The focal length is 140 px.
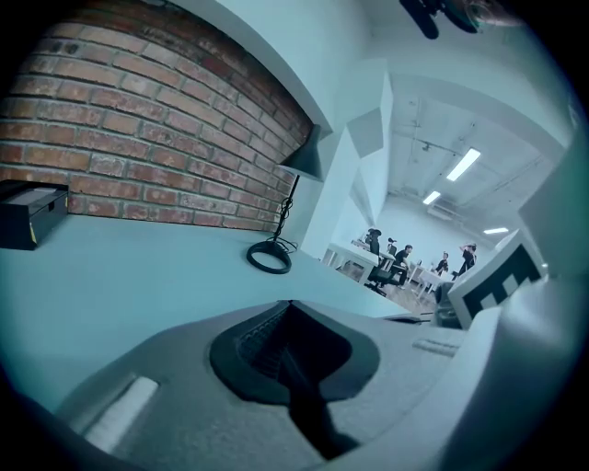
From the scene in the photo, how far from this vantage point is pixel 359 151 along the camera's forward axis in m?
0.85

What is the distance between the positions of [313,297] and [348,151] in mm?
843

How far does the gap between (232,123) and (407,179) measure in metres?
4.79

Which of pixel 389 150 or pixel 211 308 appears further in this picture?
pixel 389 150

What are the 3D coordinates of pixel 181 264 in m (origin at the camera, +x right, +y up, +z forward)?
(-0.233, -0.066, 0.244)

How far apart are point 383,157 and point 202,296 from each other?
8.812 feet

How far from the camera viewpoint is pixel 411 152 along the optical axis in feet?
7.15

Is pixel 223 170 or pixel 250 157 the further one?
pixel 250 157

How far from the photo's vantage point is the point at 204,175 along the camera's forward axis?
415 mm

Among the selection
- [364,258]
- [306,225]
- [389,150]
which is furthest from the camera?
[389,150]

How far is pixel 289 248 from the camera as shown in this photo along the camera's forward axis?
633 millimetres

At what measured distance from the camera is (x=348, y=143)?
2.334 ft

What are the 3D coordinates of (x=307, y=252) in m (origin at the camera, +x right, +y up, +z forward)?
(0.094, -0.117, 0.833)

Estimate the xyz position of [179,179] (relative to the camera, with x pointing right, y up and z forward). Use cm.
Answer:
(-36.2, 17.2, 35.9)

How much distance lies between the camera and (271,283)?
1.047 feet

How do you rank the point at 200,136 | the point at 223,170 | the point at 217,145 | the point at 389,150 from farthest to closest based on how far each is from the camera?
the point at 389,150 → the point at 223,170 → the point at 217,145 → the point at 200,136

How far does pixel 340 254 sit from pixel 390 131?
251.8 cm

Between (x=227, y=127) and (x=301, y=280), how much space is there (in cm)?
57.4

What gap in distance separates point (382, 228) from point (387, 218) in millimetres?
405

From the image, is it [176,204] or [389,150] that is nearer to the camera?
[176,204]

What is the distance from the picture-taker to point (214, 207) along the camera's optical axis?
495 mm

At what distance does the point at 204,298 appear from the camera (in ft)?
0.65

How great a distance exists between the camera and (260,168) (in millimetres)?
584
